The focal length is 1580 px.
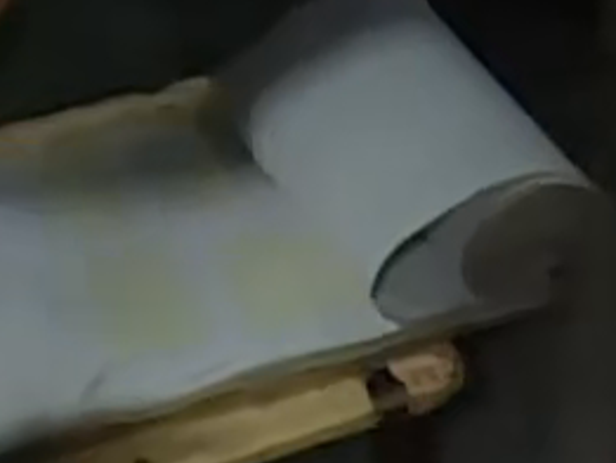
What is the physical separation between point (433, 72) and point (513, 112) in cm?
6.6

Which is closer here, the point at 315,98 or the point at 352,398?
the point at 352,398

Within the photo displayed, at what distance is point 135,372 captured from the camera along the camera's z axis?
34.49 inches

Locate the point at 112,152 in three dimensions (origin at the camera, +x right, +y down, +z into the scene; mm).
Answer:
(-126, -51, 1042)

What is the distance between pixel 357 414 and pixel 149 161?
0.250 metres

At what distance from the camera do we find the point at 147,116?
1090mm

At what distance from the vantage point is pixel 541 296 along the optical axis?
3.046ft

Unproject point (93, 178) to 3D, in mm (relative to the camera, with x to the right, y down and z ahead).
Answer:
(-136, -33, 1019)

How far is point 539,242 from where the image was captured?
90.6 centimetres

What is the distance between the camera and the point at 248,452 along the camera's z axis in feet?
2.832

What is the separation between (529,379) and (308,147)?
206 millimetres

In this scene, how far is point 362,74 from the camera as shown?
0.992 metres

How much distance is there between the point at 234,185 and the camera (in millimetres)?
989

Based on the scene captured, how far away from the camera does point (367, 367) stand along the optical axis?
88.8 cm

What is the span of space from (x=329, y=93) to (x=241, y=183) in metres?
0.079

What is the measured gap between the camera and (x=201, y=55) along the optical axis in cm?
260.2

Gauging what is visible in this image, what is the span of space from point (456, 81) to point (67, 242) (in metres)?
0.249

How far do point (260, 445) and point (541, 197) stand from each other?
0.209m

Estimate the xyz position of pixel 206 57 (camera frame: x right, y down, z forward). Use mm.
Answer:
(-164, -283, 2611)
